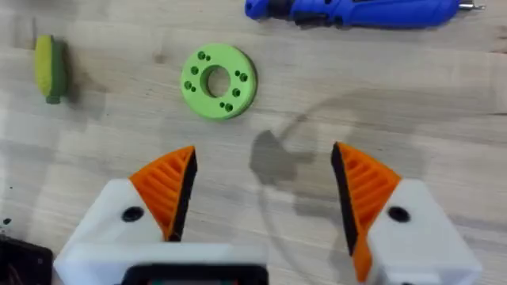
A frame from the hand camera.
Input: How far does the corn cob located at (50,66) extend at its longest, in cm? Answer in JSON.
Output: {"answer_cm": 9}
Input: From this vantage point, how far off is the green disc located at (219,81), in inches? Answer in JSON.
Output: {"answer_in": 14}
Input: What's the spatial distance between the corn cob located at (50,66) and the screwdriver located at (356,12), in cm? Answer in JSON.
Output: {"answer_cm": 38}
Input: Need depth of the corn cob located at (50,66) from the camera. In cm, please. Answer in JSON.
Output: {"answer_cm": 38}
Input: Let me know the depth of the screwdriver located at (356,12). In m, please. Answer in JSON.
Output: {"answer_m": 0.28}
